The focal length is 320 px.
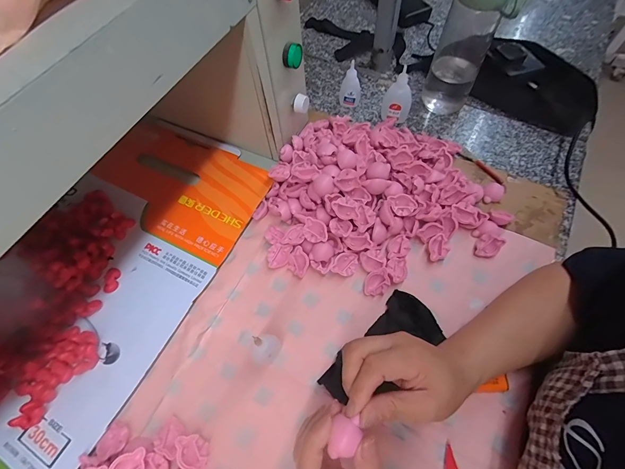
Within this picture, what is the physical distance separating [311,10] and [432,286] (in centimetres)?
62.3

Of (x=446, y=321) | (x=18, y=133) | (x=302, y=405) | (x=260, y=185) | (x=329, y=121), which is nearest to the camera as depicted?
(x=18, y=133)

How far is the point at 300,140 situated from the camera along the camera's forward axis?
48.4 centimetres

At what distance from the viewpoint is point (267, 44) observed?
1.151 ft

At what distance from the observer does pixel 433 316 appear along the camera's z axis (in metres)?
0.373

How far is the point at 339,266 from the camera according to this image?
1.325ft

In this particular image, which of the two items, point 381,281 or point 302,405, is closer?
point 302,405

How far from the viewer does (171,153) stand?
49.4 cm

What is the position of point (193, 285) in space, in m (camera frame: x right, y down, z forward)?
(-0.144, 0.062, 0.394)

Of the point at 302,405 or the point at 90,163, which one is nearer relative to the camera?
the point at 90,163

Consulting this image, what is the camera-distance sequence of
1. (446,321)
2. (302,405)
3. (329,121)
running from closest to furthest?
(302,405) < (446,321) < (329,121)

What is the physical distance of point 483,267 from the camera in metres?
0.408

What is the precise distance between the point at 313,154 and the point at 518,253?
0.959 feet

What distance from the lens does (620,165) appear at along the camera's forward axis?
106.3 centimetres

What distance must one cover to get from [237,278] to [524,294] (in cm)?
32.4

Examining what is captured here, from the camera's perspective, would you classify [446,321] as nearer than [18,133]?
No

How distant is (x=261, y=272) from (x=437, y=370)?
0.238m

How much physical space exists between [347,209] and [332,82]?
299 millimetres

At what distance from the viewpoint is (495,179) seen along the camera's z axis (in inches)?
18.19

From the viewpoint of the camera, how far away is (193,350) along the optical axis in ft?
1.212

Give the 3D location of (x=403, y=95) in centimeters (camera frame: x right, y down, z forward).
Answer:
(13.8, -21.1, 49.0)

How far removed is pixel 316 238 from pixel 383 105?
0.881 ft

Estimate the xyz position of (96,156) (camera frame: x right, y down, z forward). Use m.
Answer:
(-0.144, -0.052, 0.215)
